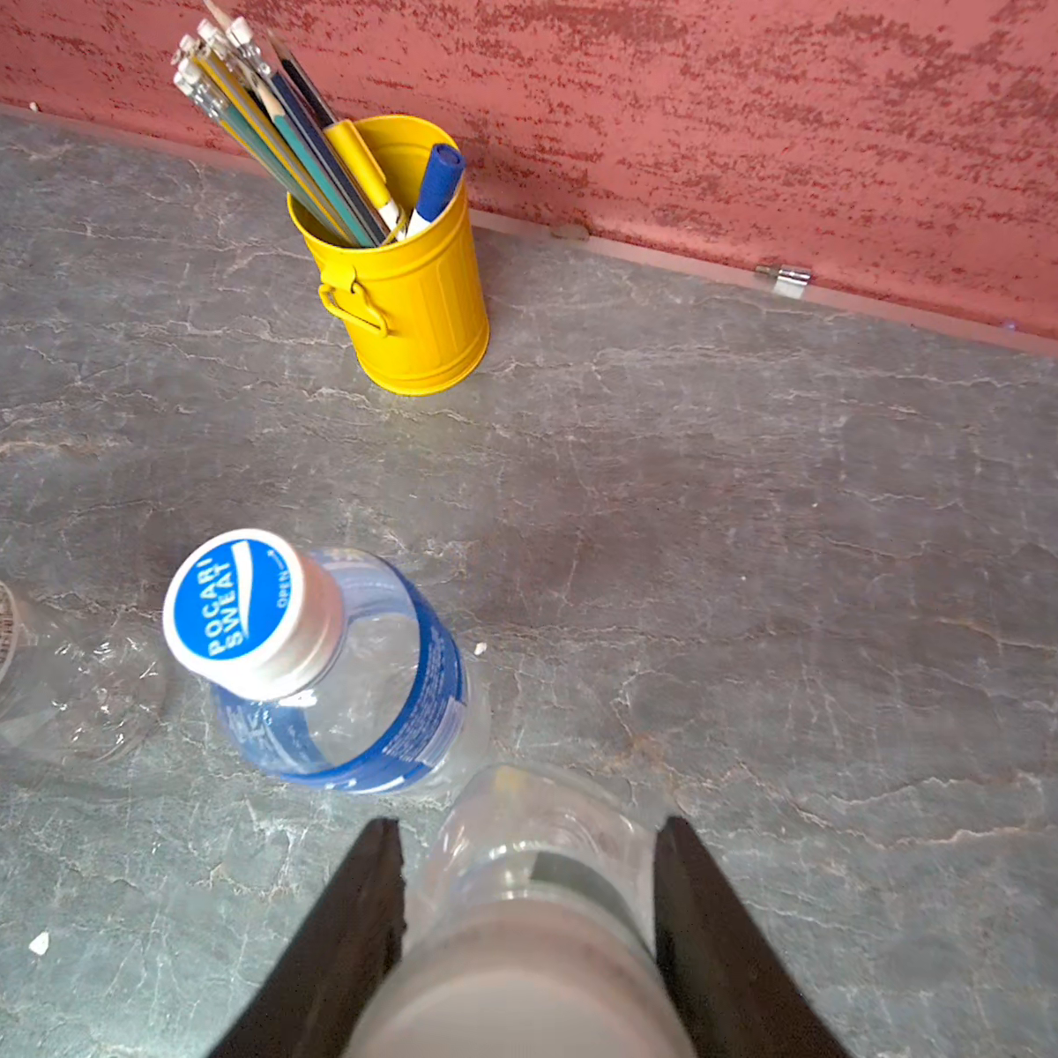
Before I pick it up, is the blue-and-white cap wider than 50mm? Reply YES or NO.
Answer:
NO
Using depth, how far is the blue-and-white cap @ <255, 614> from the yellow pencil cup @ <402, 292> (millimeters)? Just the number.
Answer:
233
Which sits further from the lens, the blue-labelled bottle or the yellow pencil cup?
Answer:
yellow pencil cup
